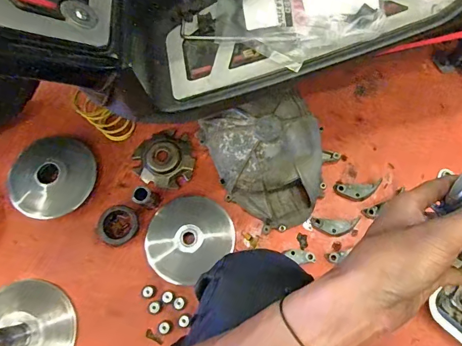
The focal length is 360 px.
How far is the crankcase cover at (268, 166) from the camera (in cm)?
64.5
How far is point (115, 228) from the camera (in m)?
0.618
